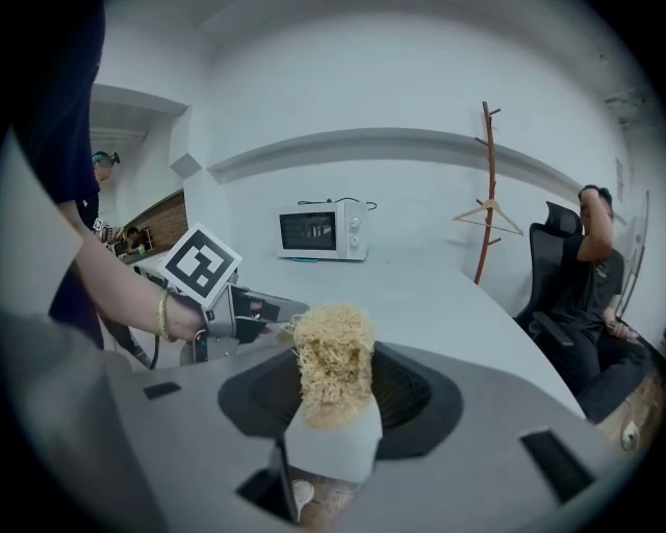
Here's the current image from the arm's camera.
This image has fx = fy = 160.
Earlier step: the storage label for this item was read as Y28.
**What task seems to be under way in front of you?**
A pale, fibrous block is being handled with a gripper over a white table.

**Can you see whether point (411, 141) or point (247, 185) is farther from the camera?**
point (247, 185)

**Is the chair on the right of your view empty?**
No, a person in dark clothes is sitting in it.

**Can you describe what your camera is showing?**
A gripper is near a straw-coloured fibrous block at a white table, with a microwave, a wooden coat stand, and people around the room.

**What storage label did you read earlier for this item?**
Y28

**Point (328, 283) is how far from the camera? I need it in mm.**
497 millimeters

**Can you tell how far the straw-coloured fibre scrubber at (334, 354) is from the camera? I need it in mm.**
93 millimeters

